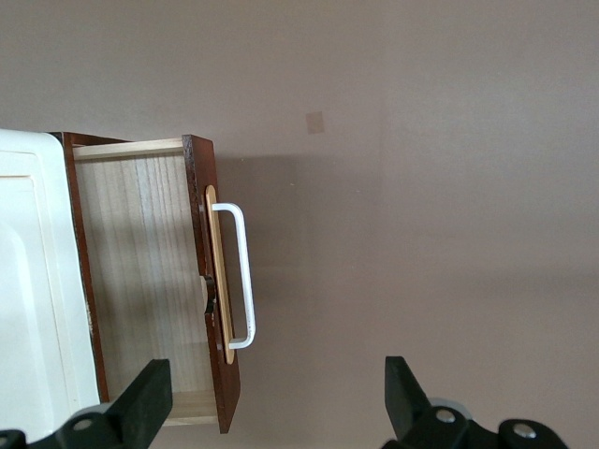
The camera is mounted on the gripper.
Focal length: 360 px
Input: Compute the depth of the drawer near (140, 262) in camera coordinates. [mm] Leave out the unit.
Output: 428
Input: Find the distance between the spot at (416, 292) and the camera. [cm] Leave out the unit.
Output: 55.2
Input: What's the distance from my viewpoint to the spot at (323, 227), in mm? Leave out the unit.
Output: 541
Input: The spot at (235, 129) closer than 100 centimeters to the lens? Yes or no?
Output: yes
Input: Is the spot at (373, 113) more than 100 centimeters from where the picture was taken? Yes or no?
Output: no
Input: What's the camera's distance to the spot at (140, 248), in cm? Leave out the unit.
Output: 42.4
